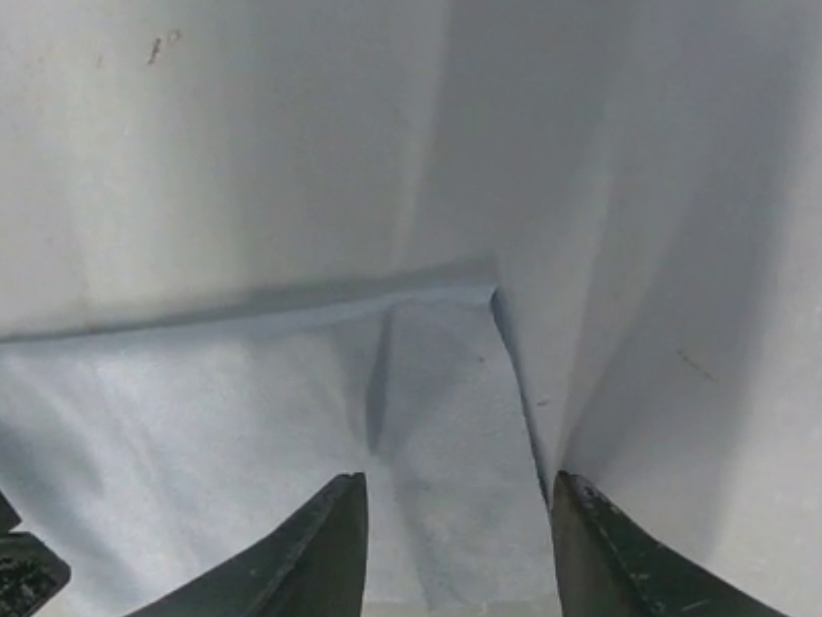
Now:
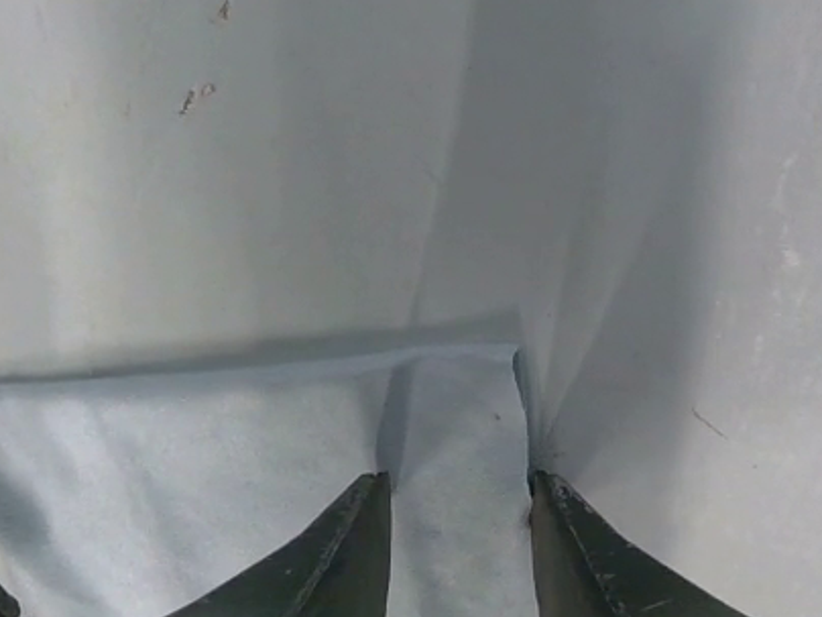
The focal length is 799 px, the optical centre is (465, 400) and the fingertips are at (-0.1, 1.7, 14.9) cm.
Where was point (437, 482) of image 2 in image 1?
[425, 431]
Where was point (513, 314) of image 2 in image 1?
[491, 256]
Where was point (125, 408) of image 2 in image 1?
[118, 364]
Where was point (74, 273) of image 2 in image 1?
[63, 231]
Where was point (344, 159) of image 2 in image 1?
[312, 103]
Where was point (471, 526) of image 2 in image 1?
[462, 475]
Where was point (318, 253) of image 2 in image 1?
[292, 201]
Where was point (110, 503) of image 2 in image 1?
[114, 460]
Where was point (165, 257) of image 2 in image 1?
[147, 211]
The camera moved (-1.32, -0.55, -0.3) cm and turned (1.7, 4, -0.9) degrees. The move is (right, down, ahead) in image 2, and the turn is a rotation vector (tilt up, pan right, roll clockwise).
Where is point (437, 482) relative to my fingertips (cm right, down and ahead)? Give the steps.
Match in image 1: (425, 431)
Lens distortion: small
With the camera's turn undone = (425, 431) rotated by (-1.7, -4, 0.9) degrees = (368, 454)
Parallax in x = 368 − 437 = -69 px
Pixels from centre = 368 − 465 = -97 px
Depth = (focal length × move right − pixels from centre × move ahead) / parallax = (799 × (-1.32) − (-97) × (-0.3)) / (-69) = (-1054.68 − 29.1) / (-69) = -1083.78 / (-69) = 15.7 cm
Right of the camera = (x − centre x) × depth / focal length = (437 − 465) × 15.7 / 799 = -0.6 cm
Down from the camera = (y − centre y) × depth / focal length = (482 − 400) × 15.7 / 799 = 1.6 cm
Offset = (right, down, depth) − fingertips = (-0.6, 1.6, 15.7) − (-0.1, 1.7, 14.9) = (-0.5, -0.1, 0.8) cm
Is that point where the fingertips would close? maybe
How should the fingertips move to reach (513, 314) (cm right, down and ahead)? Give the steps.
Match in image 1: (491, 256)
Lens distortion: small
With the camera's turn undone = (491, 256) rotated by (-1.7, -4, 0.9) degrees = (437, 280)
Parallax in x = 437 − 513 = -76 px
Pixels from centre = 437 − 465 = -28 px
Depth = (focal length × move right − pixels from centre × move ahead) / parallax = (799 × (-1.32) − (-28) × (-0.3)) / (-76) = (-1054.68 − 8.4) / (-76) = -1063.08 / (-76) = 14.0 cm
Right of the camera = (x − centre x) × depth / focal length = (513 − 465) × 14.0 / 799 = 0.8 cm
Down from the camera = (y − centre y) × depth / focal length = (314 − 400) × 14.0 / 799 = -1.5 cm
Offset = (right, down, depth) − fingertips = (0.8, -1.5, 14.0) − (-0.1, 1.7, 14.9) = (0.9, -3.2, -0.9) cm
Is that point where the fingertips would close? no
